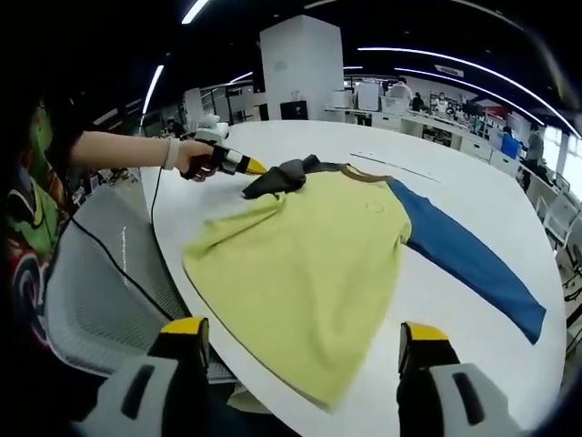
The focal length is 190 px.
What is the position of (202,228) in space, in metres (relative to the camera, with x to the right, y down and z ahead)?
(-0.181, -0.008, 0.316)

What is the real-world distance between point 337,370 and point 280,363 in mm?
52

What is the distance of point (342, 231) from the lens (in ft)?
0.904

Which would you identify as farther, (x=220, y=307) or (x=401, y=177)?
(x=401, y=177)

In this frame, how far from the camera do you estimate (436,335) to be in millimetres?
74

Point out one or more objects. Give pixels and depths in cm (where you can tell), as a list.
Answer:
- brown collar (364, 175): 41.6 cm
- dark grey sleeve (282, 175): 39.7 cm
- grey mesh chair (100, 281)
- yellow shirt (309, 264): 23.5 cm
- white table (474, 182)
- thin pale strip (392, 165): 48.2 cm

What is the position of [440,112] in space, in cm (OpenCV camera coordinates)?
(371.7, -323.6, 335.8)

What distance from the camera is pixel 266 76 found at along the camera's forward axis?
7.947 ft

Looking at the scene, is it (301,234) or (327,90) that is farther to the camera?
(327,90)

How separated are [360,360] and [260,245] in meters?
0.197

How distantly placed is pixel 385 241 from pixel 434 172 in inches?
15.30

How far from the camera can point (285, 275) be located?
22.5 centimetres

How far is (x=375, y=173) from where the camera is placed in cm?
43.6

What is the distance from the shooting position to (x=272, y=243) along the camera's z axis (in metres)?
0.271

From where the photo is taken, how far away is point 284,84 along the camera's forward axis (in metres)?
2.332

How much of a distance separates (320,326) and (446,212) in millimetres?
322

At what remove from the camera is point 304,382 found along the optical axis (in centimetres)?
13.0

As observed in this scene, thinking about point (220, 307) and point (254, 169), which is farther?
point (254, 169)
